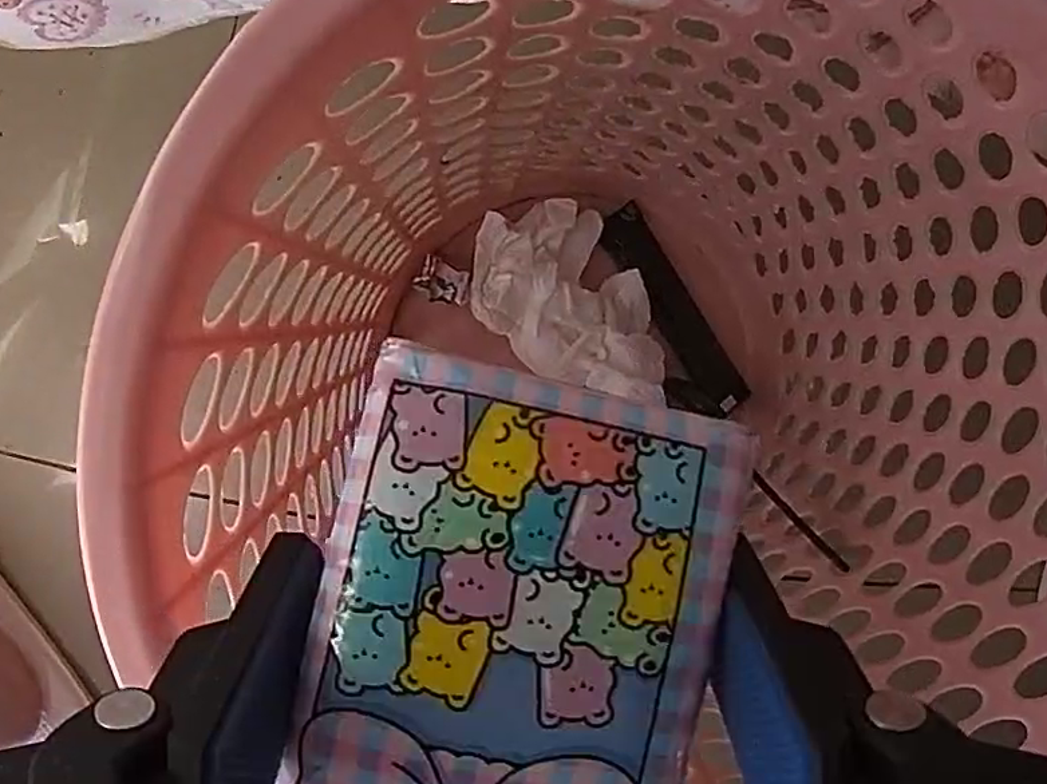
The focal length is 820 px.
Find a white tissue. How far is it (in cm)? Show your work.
Pixel: (577, 336)
Edge pixels: (473, 266), (648, 312)
Apparent size = √((648 − 473)² + (312 − 266)²) = 181 px
True size ≈ 7.6 cm
Depth = focal length × true size / apparent size = 820 × 7.6 / 181 = 34.4 cm
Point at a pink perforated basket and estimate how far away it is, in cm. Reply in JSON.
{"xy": [882, 137], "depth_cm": 20.9}
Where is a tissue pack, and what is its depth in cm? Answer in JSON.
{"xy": [510, 645], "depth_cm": 9.7}
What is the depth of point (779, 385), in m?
0.338
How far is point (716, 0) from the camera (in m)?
0.170
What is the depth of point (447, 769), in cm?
9.2
